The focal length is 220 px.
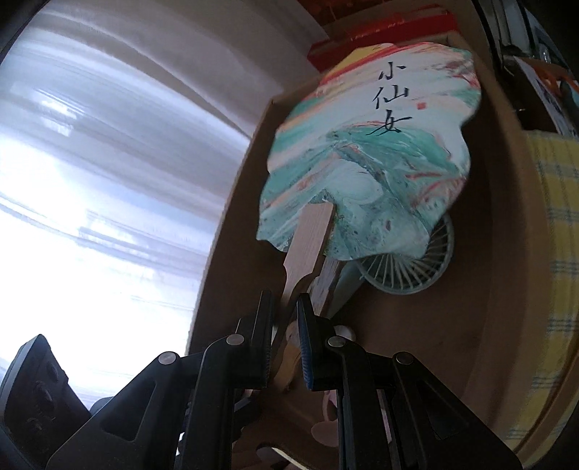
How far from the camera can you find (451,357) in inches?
4.52

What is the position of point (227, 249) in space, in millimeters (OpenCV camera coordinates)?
(-54, 10, 207)

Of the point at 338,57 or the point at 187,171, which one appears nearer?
the point at 187,171

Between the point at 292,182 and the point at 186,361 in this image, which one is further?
the point at 292,182

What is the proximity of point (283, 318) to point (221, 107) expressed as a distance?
0.243m

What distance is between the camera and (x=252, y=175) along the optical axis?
22.2 centimetres

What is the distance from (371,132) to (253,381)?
128 mm

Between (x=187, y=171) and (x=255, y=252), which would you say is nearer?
(x=255, y=252)

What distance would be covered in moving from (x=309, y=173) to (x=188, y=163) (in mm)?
191

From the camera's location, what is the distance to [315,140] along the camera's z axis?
152 mm

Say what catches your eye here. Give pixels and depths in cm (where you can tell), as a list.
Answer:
- green mini electric fan (408, 267): 13.7 cm
- box (231, 217): 20.8 cm
- yellow checked tablecloth (557, 217)
- handle (308, 238): 12.1 cm

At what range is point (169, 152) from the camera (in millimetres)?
243

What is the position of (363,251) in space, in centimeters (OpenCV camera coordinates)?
(3.7, 0.6, 10.1)

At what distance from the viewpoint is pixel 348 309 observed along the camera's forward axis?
7.57 inches

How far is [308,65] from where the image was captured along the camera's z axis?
0.855 feet

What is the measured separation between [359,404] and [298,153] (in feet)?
0.539

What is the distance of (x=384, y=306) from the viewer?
170 mm

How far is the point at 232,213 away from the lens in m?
0.210
